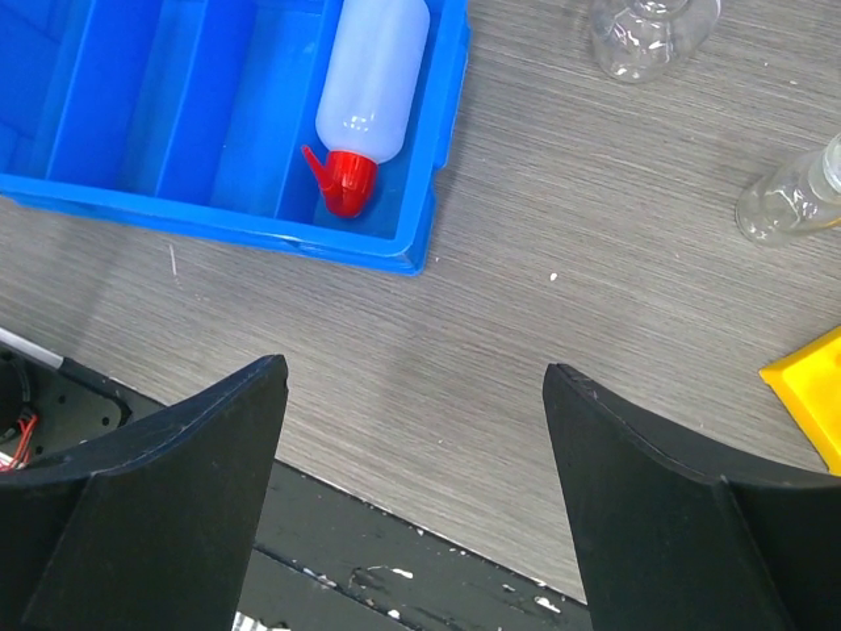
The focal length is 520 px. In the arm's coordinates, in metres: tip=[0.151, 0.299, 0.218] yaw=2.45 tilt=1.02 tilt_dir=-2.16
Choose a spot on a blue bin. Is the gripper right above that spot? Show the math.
Blue bin: pixel (159, 115)
Where the gripper would land: (466, 382)
Gap right in the image ~ -0.237 m
Gap up in the image ~ 0.203 m
Image right, in the arm's axes = (cos(yaw), sin(yaw)) = (cos(2.45), sin(2.45)) = (-0.770, 0.638)
Image up, in the arm's axes = (-sin(yaw), cos(yaw)) = (-0.638, -0.770)
Move = gap right * image right + gap up * image up = -0.237 * (-0.770, 0.638) + 0.203 * (-0.638, -0.770) = (0.053, -0.308) m
Target = tip + move = (0.151, 0.299) + (0.053, -0.308) = (0.204, -0.009) m
Distance to move = sqrt(0.053**2 + (-0.308)**2) = 0.313 m
Lined up (within 0.02 m)? 0.313 >= 0.02, so no
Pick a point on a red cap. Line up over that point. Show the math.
Red cap: pixel (348, 176)
Where the gripper would land: (466, 382)
Gap right in the image ~ -0.070 m
Gap up in the image ~ 0.127 m
Image right, in the arm's axes = (cos(yaw), sin(yaw)) = (cos(2.45), sin(2.45)) = (-0.770, 0.638)
Image up, in the arm's axes = (-sin(yaw), cos(yaw)) = (-0.638, -0.770)
Move = gap right * image right + gap up * image up = -0.070 * (-0.770, 0.638) + 0.127 * (-0.638, -0.770) = (-0.027, -0.142) m
Target = tip + move = (0.151, 0.299) + (-0.027, -0.142) = (0.124, 0.157) m
Distance to move = sqrt((-0.027)**2 + (-0.142)**2) = 0.145 m
Lined up to begin with (within 0.02 m)? 0.145 >= 0.02, so no
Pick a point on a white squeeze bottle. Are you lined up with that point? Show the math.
White squeeze bottle: pixel (381, 33)
Where the gripper would land: (466, 382)
Gap right in the image ~ -0.047 m
Gap up in the image ~ 0.215 m
Image right, in the arm's axes = (cos(yaw), sin(yaw)) = (cos(2.45), sin(2.45)) = (-0.770, 0.638)
Image up, in the arm's axes = (-sin(yaw), cos(yaw)) = (-0.638, -0.770)
Move = gap right * image right + gap up * image up = -0.047 * (-0.770, 0.638) + 0.215 * (-0.638, -0.770) = (-0.101, -0.196) m
Target = tip + move = (0.151, 0.299) + (-0.101, -0.196) = (0.050, 0.103) m
Distance to move = sqrt((-0.101)**2 + (-0.196)**2) = 0.220 m
Lined up (within 0.02 m)? 0.220 >= 0.02, so no
